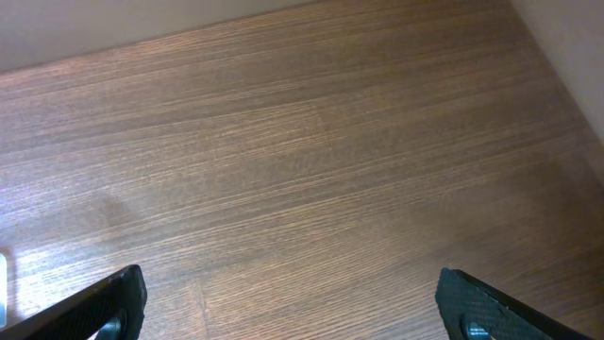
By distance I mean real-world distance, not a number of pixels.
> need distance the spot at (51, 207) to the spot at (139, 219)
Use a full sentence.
The spot at (51, 207) and the spot at (139, 219) are 9 cm apart.
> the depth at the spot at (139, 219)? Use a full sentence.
The estimated depth of the spot at (139, 219) from the camera is 31 cm.
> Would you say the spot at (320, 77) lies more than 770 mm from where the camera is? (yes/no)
No
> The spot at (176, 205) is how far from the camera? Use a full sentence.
The spot at (176, 205) is at a depth of 32 cm.
